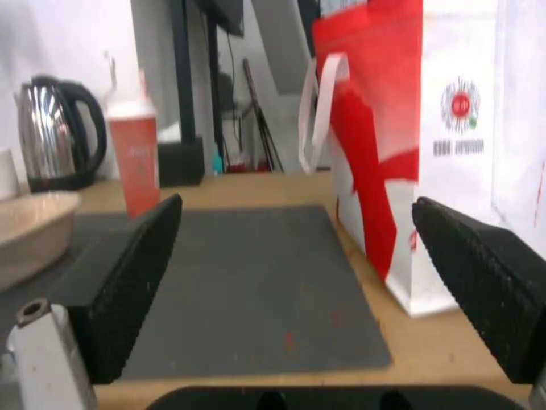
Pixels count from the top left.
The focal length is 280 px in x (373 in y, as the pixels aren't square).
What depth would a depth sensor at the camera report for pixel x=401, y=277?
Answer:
35.1 cm
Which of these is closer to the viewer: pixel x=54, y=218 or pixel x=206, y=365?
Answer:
Pixel x=206, y=365
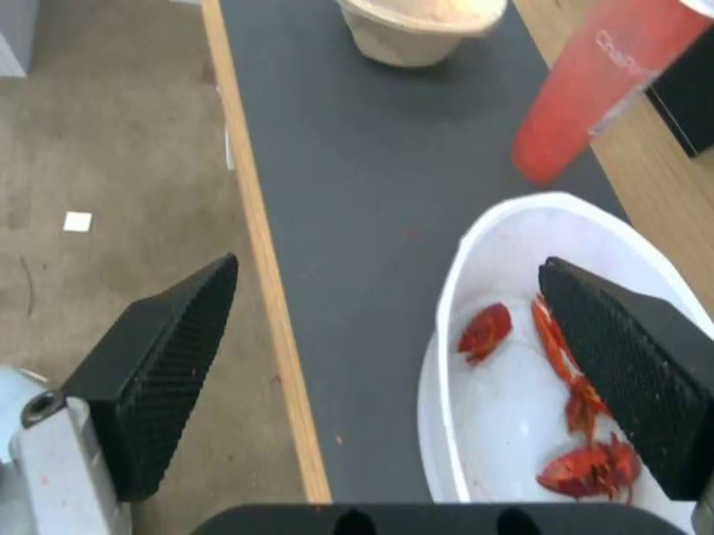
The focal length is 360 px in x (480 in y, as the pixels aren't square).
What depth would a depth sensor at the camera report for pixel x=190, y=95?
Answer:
126.4 cm
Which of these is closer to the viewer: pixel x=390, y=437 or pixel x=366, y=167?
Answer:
Pixel x=390, y=437
